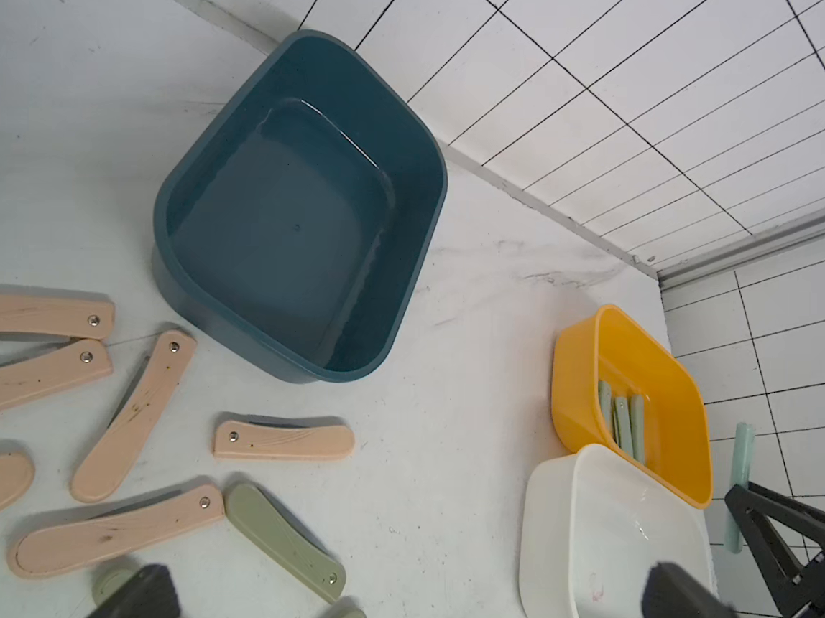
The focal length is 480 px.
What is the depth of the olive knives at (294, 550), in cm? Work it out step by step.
Actual span ≈ 10.3 cm
Opposite edges: (224, 485), (341, 593)
Apparent span = √((341 - 224)² + (593 - 485)²) = 159 px
Depth = focal length × actual span / apparent span = 480 × 10.3 / 159 = 31.1 cm
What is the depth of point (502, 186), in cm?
61.7
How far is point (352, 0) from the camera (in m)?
0.42
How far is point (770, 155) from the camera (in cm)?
58.7
